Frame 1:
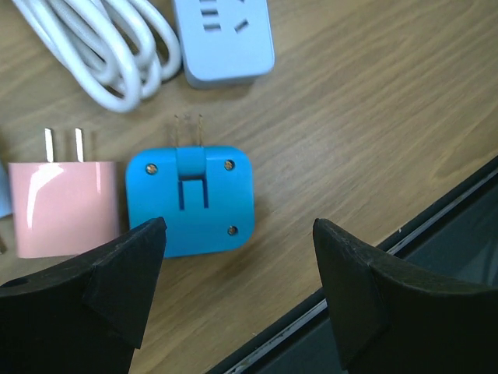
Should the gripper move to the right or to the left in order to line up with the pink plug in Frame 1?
Left.
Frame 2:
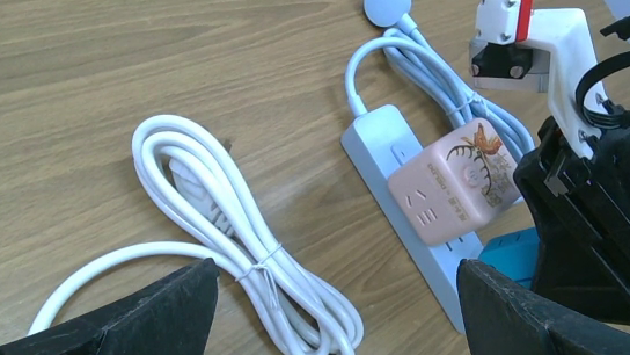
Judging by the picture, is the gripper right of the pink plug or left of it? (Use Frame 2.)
Left.
